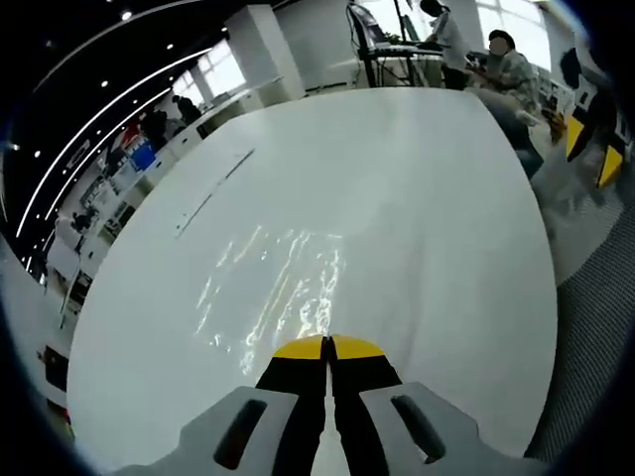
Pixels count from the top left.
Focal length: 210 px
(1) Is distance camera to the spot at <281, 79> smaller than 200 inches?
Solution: Yep
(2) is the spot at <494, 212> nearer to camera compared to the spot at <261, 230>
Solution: Yep
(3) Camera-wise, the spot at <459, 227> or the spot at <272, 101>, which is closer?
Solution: The spot at <459, 227>
